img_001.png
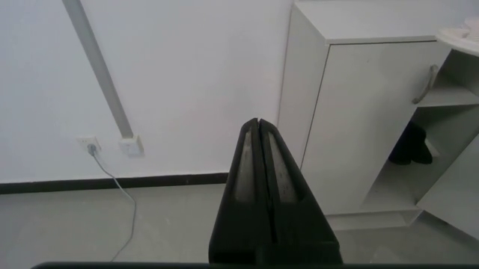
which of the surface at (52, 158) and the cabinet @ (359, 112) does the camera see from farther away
The surface at (52, 158).

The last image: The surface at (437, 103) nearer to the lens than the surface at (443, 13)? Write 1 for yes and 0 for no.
0

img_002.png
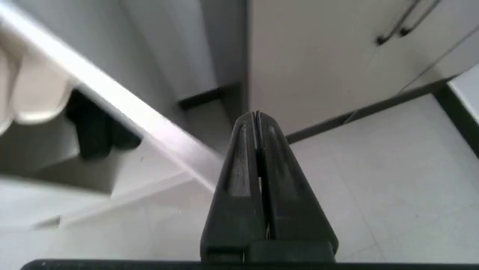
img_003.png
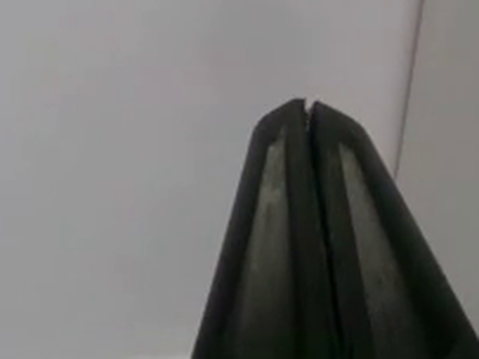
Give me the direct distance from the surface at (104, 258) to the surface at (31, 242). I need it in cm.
6.9 cm.

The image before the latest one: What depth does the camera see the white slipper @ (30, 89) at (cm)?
36.0 cm.

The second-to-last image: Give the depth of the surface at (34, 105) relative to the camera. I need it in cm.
35.2 cm.

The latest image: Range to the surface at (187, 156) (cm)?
65.3 cm.

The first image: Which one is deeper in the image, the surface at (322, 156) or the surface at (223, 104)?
The surface at (223, 104).

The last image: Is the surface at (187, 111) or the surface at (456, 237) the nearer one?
The surface at (456, 237).

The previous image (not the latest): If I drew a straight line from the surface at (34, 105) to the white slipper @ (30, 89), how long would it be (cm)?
2.8 cm.

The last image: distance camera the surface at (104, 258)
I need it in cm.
73.6 cm.

